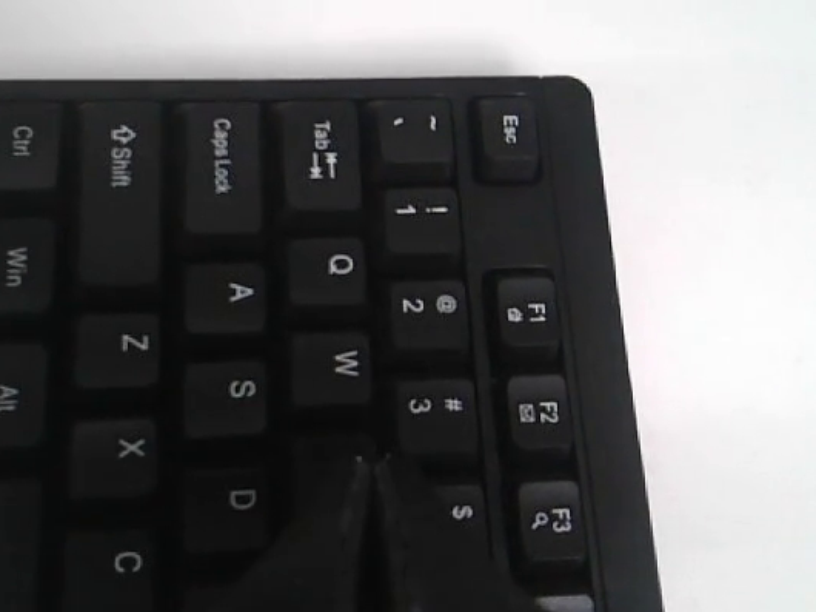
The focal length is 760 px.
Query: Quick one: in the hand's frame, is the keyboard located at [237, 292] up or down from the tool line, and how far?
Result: 33 mm up.
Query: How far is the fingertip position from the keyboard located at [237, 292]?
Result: 53 mm.
